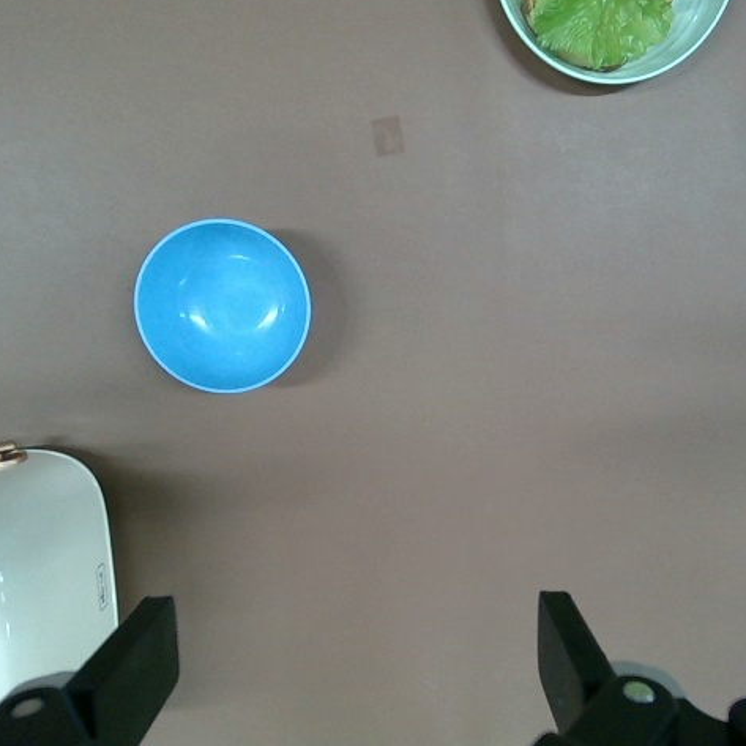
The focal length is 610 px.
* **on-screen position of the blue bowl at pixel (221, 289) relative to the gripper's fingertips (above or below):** above
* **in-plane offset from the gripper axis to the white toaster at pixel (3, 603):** left 24.9 centimetres and down 10.8 centimetres
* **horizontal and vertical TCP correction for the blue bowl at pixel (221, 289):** left 14.1 centimetres and up 10.3 centimetres
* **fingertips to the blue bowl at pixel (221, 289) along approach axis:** 36.4 centimetres
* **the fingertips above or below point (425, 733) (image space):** above
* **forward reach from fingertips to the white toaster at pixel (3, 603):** 22.4 centimetres
